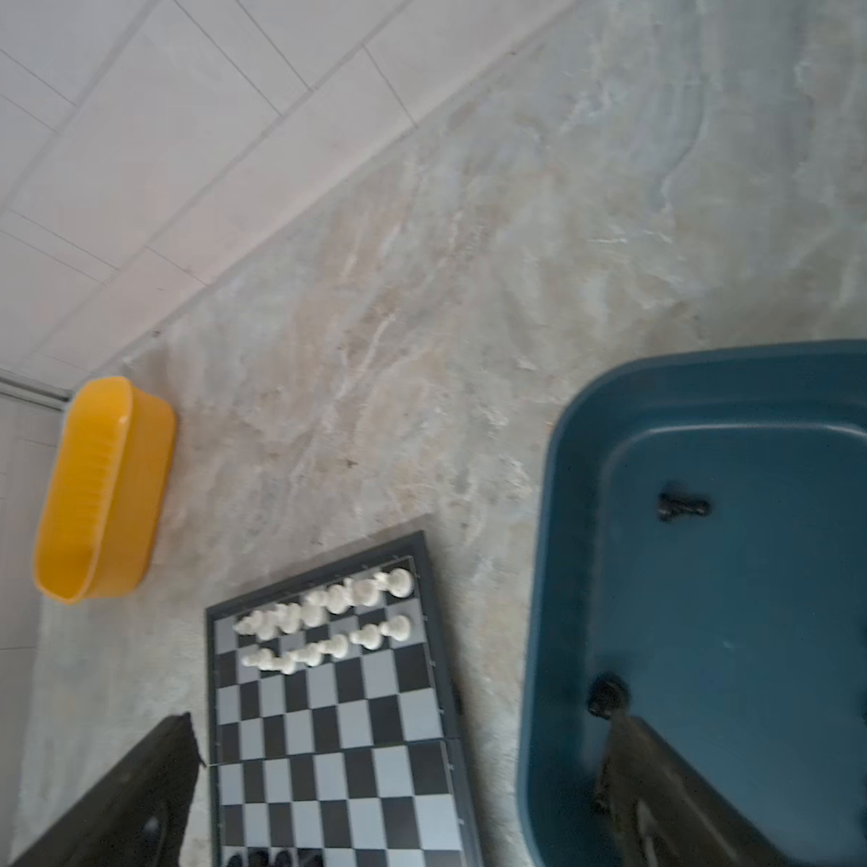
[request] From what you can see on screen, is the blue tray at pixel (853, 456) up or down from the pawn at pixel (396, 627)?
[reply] up
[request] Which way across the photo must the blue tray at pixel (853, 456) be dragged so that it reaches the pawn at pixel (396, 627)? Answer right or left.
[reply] left
